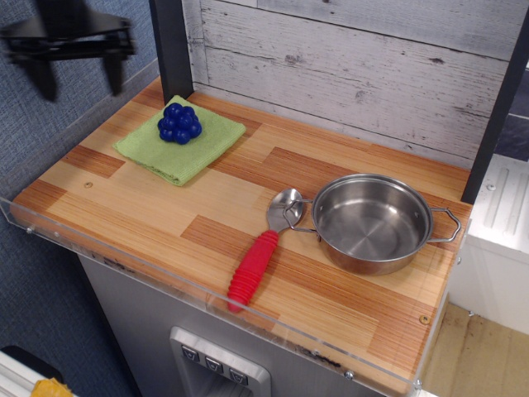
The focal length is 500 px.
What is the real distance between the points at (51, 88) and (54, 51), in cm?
3.9
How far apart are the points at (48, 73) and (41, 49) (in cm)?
2.6
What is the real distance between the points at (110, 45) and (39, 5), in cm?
6.0
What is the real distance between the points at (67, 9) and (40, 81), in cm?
7.5
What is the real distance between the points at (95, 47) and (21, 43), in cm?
5.6
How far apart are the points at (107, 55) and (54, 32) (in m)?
0.04
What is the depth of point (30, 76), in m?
0.41
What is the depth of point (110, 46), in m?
0.41
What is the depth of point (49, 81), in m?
0.43
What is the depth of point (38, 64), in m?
0.40
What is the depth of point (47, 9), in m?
0.37
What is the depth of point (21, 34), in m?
0.39
